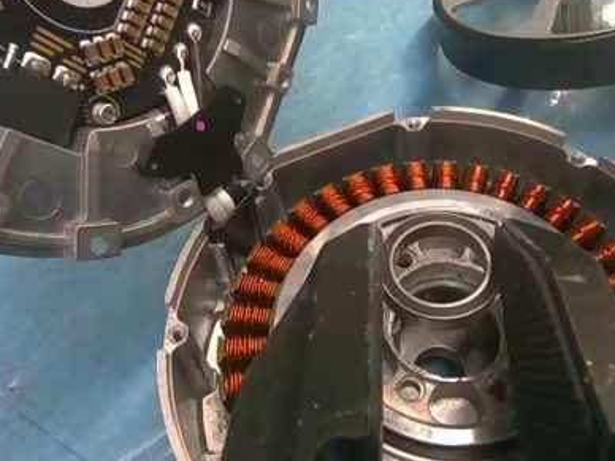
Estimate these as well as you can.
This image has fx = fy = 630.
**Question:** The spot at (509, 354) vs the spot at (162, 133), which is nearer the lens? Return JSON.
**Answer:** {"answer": "spot at (509, 354)"}

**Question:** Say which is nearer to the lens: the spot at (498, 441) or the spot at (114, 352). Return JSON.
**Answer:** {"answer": "spot at (498, 441)"}

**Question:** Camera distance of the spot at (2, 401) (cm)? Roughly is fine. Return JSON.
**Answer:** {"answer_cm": 13}

